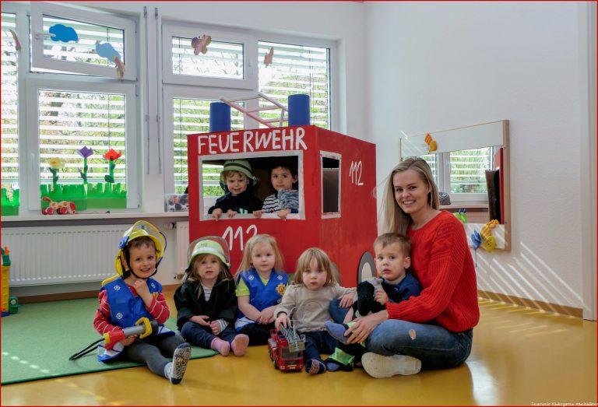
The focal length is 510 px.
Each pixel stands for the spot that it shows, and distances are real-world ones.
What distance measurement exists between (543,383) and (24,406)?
6.63ft

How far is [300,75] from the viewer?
5.43 meters

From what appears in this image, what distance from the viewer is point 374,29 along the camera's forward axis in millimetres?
5285

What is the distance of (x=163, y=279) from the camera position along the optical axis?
15.1 ft

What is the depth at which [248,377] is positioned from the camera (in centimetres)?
221

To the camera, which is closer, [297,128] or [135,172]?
[297,128]

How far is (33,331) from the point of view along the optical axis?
3.12 metres

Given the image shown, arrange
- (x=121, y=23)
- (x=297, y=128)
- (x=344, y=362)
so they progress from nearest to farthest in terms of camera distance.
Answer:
(x=344, y=362), (x=297, y=128), (x=121, y=23)

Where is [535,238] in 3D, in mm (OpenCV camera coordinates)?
(1663, 247, 3582)

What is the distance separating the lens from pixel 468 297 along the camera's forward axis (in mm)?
2250

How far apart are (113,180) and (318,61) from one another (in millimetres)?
2486

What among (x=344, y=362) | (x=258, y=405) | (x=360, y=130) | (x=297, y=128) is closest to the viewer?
(x=258, y=405)

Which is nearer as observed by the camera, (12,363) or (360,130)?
(12,363)

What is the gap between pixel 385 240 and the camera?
234 centimetres

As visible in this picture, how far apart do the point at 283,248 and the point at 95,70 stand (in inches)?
106

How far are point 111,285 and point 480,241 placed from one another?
280 cm

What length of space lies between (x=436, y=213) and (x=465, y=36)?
241cm

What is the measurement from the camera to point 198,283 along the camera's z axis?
2.80m

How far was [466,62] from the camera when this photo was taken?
416 centimetres

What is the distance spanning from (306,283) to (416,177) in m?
0.78

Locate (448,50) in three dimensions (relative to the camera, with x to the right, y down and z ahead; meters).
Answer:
(1.27, -1.30, 4.30)

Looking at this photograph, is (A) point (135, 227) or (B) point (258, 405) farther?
(A) point (135, 227)

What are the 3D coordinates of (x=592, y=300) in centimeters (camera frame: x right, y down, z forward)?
(184, 61, 319)
